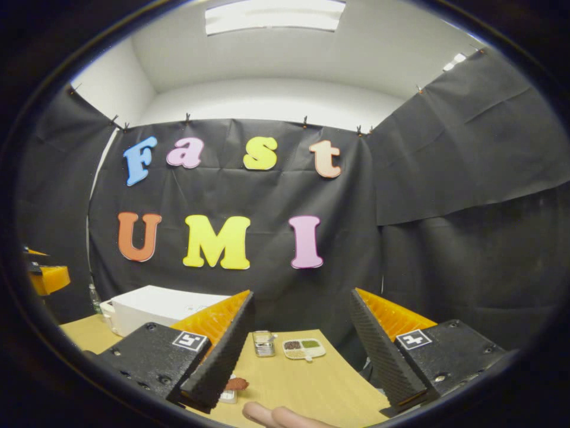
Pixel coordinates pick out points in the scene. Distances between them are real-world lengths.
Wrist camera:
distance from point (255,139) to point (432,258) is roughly 1171 millimeters
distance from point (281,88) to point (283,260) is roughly 1617 millimeters
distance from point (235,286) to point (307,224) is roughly 515 millimeters
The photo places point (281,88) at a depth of 1376 millimeters.
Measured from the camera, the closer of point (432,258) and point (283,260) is point (432,258).
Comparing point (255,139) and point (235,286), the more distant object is point (255,139).
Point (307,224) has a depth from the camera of 961 millimeters.
